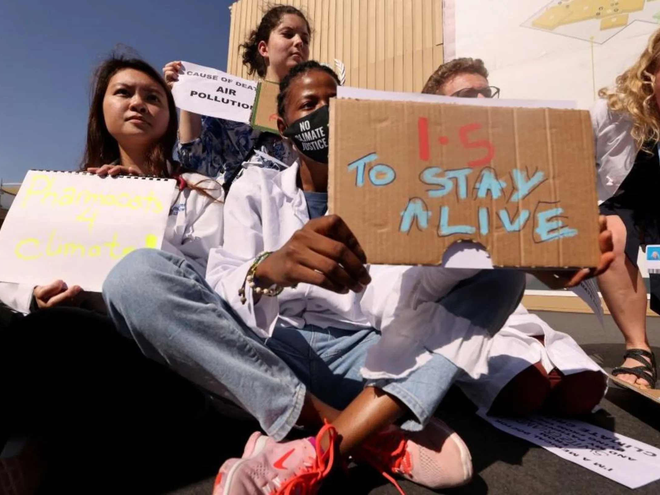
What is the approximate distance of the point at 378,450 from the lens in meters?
0.93

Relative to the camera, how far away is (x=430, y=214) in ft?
2.62

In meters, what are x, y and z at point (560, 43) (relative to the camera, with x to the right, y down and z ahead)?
(2.82, -2.50, 5.21)

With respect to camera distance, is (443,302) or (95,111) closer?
(443,302)

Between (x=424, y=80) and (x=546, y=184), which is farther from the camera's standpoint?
(x=424, y=80)

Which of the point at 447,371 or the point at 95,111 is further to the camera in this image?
the point at 95,111

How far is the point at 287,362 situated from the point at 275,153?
1163 mm

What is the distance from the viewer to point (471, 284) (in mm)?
945

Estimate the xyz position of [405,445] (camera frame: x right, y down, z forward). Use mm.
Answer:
(161, 426, 909)

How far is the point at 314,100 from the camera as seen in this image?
137 centimetres

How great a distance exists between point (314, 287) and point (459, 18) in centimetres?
618

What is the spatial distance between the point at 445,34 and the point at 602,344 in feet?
16.3

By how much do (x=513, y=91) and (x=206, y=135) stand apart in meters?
4.90

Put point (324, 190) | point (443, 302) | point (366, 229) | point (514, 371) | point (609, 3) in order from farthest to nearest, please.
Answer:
1. point (609, 3)
2. point (324, 190)
3. point (514, 371)
4. point (443, 302)
5. point (366, 229)

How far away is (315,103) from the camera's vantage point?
1375mm

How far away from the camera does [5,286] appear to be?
118 cm

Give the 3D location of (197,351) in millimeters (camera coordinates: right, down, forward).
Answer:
(-271, 212, 854)

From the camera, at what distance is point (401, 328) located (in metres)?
0.94

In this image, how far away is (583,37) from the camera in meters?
5.07

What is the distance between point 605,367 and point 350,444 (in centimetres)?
174

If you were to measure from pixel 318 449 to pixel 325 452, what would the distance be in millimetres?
18

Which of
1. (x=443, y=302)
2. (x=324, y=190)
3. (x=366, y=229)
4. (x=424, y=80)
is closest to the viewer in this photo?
(x=366, y=229)

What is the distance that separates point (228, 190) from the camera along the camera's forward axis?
1.53 metres
